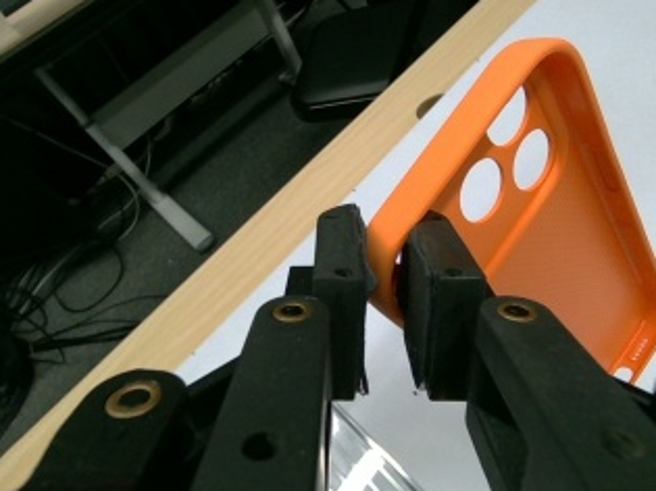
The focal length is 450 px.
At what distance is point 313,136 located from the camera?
1590 millimetres

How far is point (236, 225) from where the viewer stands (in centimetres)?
144.4

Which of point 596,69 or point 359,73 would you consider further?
point 359,73

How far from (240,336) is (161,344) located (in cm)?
9.5

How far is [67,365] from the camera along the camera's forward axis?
138.7cm

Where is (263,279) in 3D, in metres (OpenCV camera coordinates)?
(-0.058, 0.031, 0.414)

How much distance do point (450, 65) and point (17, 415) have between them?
150.9 centimetres

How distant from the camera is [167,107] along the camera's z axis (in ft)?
5.138

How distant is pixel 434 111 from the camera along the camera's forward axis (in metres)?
0.444

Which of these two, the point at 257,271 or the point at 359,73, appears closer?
the point at 257,271

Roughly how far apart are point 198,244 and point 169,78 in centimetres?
56.9

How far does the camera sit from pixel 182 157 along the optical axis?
1826mm

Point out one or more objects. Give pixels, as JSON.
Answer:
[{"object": "orange phone case", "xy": [544, 234]}]

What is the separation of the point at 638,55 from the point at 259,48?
195.6 centimetres

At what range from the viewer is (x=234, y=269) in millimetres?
441

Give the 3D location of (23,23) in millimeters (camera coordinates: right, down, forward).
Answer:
(-650, -476, 997)

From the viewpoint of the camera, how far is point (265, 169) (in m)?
1.573
